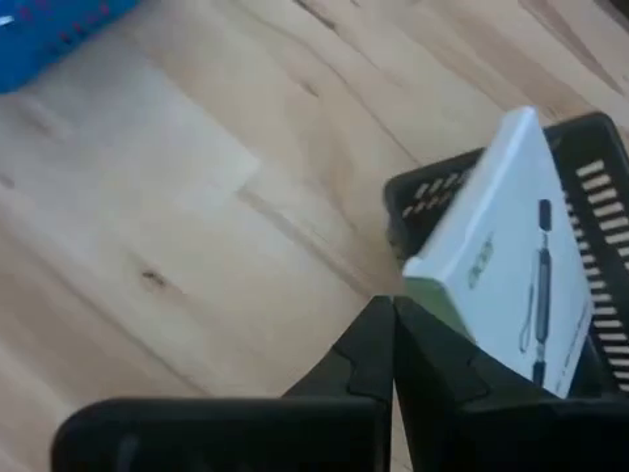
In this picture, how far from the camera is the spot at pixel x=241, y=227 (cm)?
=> Estimated at 20.8 cm.
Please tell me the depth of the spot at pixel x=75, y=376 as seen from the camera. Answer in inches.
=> The camera is 7.5 in from the spot at pixel x=75, y=376.
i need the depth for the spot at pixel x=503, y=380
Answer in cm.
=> I'd estimate 6.2 cm.
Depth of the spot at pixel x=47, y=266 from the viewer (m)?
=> Approximately 0.195 m.
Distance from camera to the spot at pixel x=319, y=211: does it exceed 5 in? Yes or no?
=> yes
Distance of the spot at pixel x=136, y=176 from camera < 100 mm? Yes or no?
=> no
